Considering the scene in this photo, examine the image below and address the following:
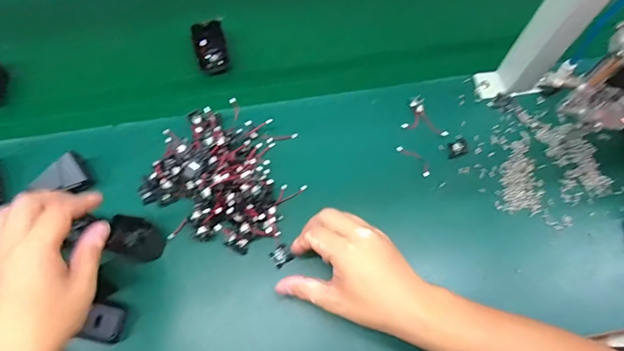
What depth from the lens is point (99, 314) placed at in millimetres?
438

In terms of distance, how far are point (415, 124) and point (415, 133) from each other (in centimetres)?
1.2

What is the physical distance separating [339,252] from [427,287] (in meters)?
0.090

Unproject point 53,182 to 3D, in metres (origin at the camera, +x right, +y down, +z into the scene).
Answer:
(-0.295, 0.008, 0.469)

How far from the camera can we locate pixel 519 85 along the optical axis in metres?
0.531

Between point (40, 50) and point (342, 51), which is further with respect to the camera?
point (342, 51)

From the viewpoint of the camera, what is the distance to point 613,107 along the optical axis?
0.323 meters

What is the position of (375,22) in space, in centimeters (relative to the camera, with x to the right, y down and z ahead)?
(15.8, -38.2, 102.8)

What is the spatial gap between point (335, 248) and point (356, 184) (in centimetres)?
20.4

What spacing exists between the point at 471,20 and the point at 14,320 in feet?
3.113

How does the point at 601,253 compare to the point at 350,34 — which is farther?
the point at 350,34

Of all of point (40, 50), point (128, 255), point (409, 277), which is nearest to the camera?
point (409, 277)

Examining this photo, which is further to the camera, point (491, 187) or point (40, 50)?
point (40, 50)

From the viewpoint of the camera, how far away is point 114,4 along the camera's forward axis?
666mm

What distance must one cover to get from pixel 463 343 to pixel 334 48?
875mm

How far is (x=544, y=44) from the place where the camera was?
1.554ft

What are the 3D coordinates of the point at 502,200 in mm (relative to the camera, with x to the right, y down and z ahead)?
(234, 31, 504)

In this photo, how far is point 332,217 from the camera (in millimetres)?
426

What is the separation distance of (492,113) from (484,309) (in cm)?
27.6

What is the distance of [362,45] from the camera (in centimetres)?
106.2

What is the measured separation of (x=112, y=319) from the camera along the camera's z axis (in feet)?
1.460

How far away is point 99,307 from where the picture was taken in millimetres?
441

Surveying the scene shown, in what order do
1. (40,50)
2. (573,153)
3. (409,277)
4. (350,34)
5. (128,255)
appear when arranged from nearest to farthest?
1. (409,277)
2. (128,255)
3. (573,153)
4. (40,50)
5. (350,34)
